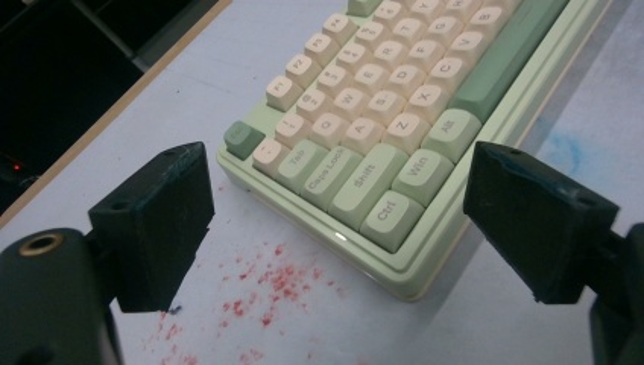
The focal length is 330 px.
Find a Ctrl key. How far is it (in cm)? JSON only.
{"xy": [392, 218], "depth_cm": 13.0}
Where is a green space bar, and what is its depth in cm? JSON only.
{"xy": [488, 81], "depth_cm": 14.6}
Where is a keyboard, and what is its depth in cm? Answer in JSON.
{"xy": [419, 78], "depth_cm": 16.6}
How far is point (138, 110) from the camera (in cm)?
36.1
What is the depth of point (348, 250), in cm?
13.9
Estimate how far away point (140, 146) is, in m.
0.313
